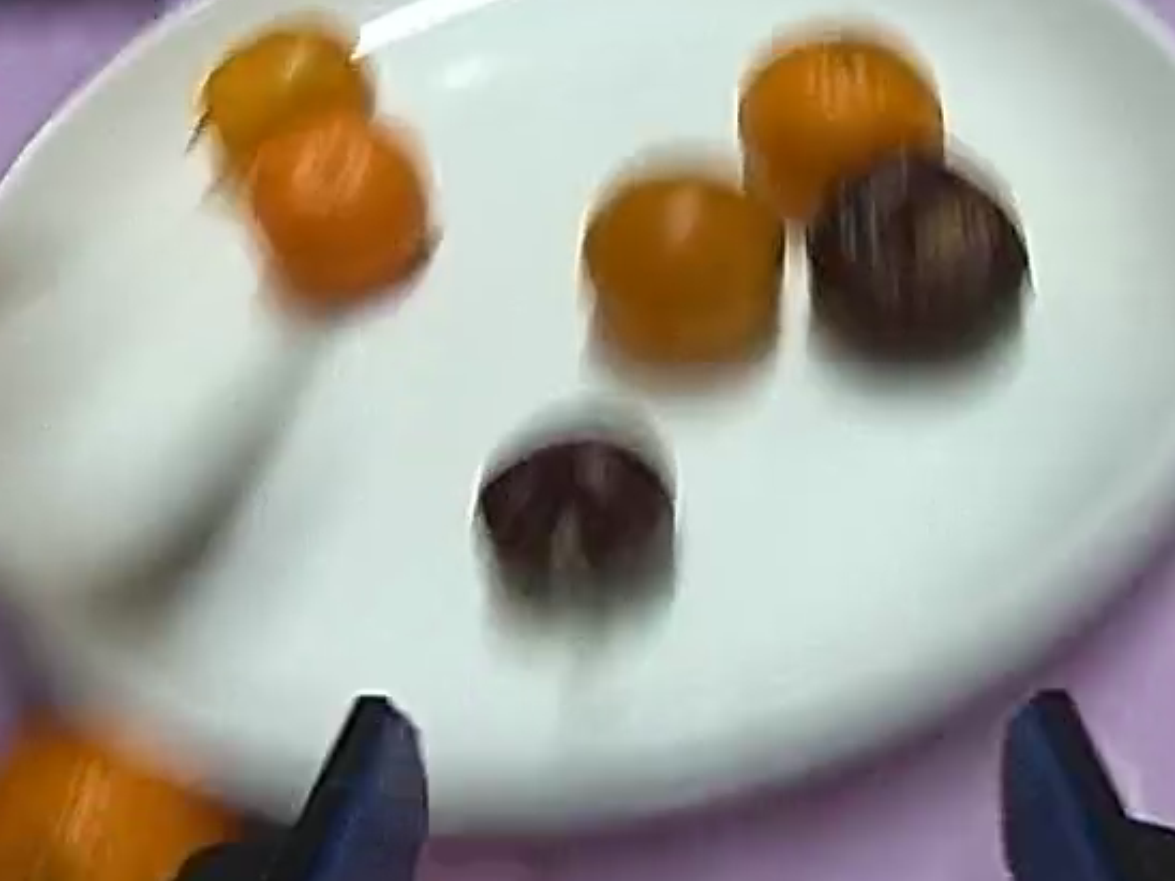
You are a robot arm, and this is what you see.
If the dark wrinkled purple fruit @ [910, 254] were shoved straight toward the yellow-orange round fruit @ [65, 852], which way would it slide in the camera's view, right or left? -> left
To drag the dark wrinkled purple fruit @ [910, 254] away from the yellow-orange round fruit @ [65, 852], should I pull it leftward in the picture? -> no
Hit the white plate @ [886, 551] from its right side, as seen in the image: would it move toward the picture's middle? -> yes
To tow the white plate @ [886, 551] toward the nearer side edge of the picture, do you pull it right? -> yes
